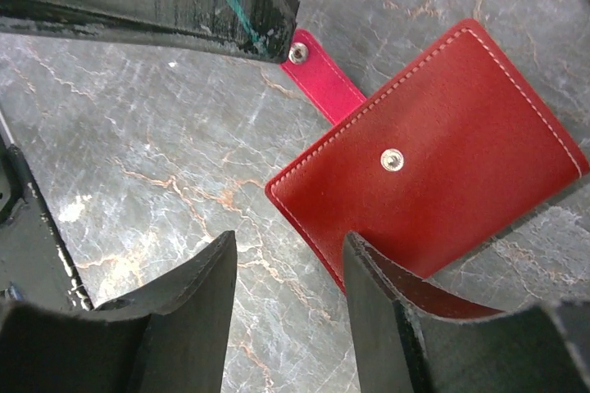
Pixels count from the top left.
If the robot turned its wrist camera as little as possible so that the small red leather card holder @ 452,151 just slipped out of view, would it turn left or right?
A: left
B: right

A

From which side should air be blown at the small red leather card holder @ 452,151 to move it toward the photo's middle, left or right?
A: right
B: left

A

